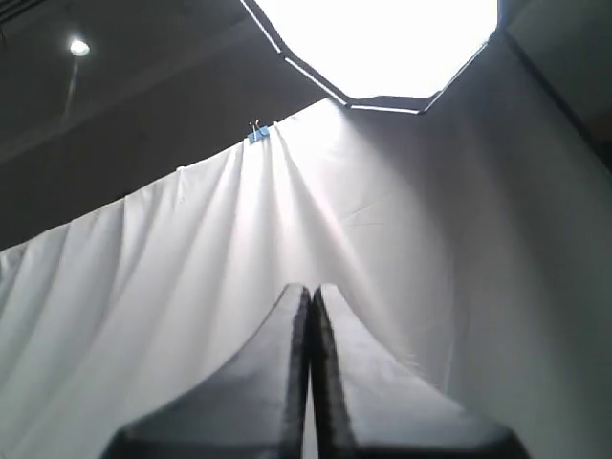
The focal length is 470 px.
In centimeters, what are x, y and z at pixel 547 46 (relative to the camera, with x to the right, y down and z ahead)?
(54.0, -36.6, 106.2)

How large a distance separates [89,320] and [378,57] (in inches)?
34.32

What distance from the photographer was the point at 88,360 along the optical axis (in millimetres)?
1020

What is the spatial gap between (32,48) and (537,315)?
3090 mm

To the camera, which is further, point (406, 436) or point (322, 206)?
point (322, 206)

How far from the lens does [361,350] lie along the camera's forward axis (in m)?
0.082

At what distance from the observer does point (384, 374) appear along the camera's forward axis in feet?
0.239

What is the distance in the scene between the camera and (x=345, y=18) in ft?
3.242

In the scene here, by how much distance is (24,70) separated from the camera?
9.153 ft

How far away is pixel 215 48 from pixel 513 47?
1850 mm

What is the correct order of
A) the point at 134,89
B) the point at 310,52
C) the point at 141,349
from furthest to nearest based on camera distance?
the point at 134,89 → the point at 310,52 → the point at 141,349

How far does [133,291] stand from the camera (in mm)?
1046

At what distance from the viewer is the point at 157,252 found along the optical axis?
3.524ft

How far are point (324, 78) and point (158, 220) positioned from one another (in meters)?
0.510

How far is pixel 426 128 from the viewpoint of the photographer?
3.407 feet

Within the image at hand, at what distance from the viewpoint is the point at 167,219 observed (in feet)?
3.624

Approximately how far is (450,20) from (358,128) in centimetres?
29.3

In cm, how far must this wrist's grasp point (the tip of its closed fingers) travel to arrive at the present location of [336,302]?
2.3

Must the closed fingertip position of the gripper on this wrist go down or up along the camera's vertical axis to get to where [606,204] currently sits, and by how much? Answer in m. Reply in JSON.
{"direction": "up", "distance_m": 0.045}

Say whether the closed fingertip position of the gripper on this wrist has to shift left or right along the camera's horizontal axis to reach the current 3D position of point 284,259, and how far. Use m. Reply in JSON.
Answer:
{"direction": "left", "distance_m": 0.044}

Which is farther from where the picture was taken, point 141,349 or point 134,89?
point 134,89

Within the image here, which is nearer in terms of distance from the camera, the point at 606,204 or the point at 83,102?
the point at 606,204

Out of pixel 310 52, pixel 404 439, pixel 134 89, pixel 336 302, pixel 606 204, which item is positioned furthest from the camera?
pixel 134 89

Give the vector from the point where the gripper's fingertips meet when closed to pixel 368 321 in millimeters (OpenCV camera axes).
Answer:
(116, 173, 754)

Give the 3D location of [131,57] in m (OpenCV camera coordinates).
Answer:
(-0.973, -0.856, 2.663)

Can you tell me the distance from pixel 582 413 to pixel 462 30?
69.9 cm

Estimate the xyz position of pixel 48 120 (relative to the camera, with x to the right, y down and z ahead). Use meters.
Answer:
(-1.417, -0.494, 2.625)
